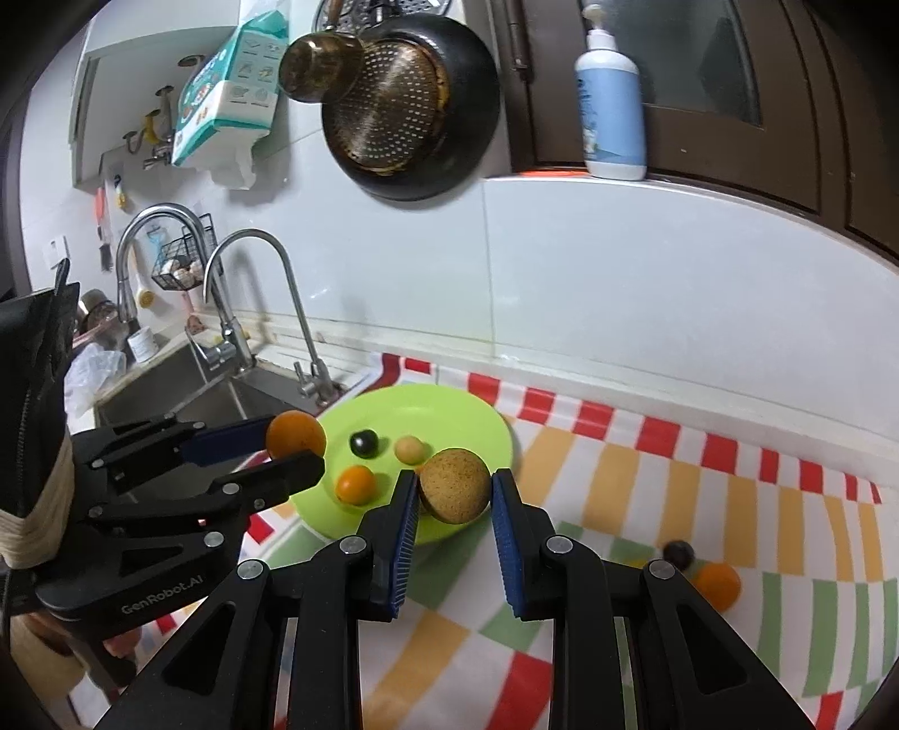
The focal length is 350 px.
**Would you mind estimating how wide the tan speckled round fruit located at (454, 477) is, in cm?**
2.3 centimeters

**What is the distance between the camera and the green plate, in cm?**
36.9 centimeters

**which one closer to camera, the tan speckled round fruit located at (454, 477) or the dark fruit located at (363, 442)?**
the tan speckled round fruit

